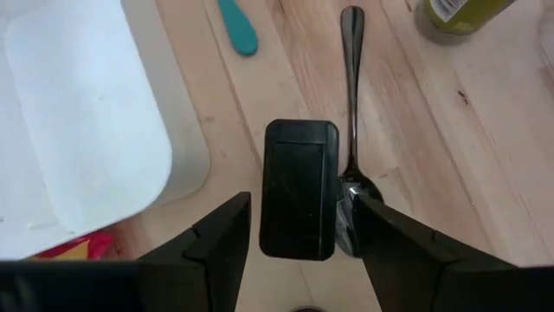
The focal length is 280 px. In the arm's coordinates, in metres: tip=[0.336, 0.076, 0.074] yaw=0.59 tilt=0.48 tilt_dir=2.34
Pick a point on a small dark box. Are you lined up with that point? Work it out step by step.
Small dark box: pixel (298, 187)
Where the gripper would land: (304, 203)
Offset right in the image ≈ -0.003 m
Offset up in the image ≈ 0.007 m
Image right, in the arm's axes = (cos(yaw), sin(yaw)) = (cos(0.59), sin(0.59)) = (0.831, 0.556)
Image up, in the arm's axes = (-sin(yaw), cos(yaw)) = (-0.556, 0.831)
Move = offset right · image right + offset up · image up = -0.003 · (0.831, 0.556) + 0.007 · (-0.556, 0.831) = (-0.006, 0.004) m
Target = tip + move = (0.336, 0.076) + (-0.006, 0.004) = (0.330, 0.080) m
Distance to move = √((-0.006)² + 0.004²) = 0.007 m
Lined up (within 0.02 m)? 0.007 < 0.02, so yes
